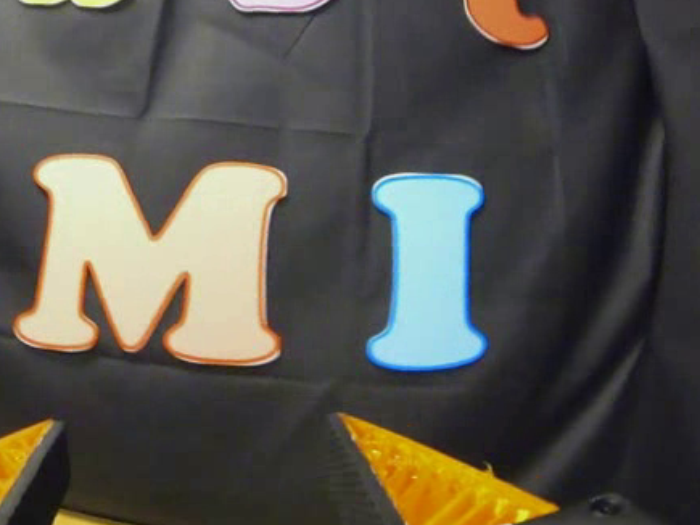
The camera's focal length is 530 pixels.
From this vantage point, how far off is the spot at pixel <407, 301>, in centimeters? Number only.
71.2
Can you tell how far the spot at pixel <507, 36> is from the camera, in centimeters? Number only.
78.5
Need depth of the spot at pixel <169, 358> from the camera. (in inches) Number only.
26.0
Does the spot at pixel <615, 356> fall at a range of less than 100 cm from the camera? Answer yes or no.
yes
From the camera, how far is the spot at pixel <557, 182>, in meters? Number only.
0.763
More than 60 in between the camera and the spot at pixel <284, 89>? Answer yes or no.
no
